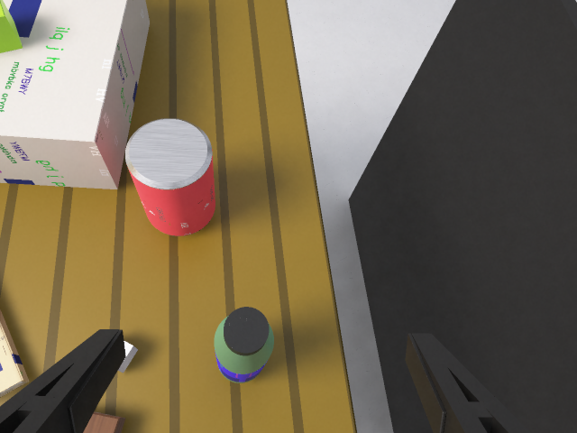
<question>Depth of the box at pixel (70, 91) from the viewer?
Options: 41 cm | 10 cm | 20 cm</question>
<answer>41 cm</answer>
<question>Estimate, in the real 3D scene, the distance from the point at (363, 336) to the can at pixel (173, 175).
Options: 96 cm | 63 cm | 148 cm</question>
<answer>96 cm</answer>
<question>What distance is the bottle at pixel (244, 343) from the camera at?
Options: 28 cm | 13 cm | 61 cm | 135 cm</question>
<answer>28 cm</answer>
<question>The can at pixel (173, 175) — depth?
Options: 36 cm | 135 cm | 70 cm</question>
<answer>36 cm</answer>
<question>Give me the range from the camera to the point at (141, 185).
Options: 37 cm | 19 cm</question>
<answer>37 cm</answer>
